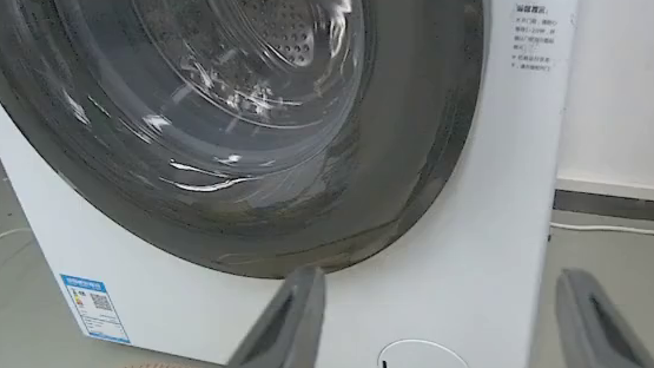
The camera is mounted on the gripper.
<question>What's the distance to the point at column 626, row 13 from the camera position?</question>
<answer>Approx. 85.3 cm.</answer>
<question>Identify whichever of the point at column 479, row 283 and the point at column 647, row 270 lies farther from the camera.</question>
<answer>The point at column 647, row 270.</answer>
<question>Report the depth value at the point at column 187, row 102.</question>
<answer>Approx. 62.9 cm.</answer>
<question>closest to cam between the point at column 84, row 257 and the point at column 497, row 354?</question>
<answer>The point at column 497, row 354.</answer>
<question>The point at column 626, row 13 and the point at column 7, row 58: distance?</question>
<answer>Approx. 80.4 cm.</answer>
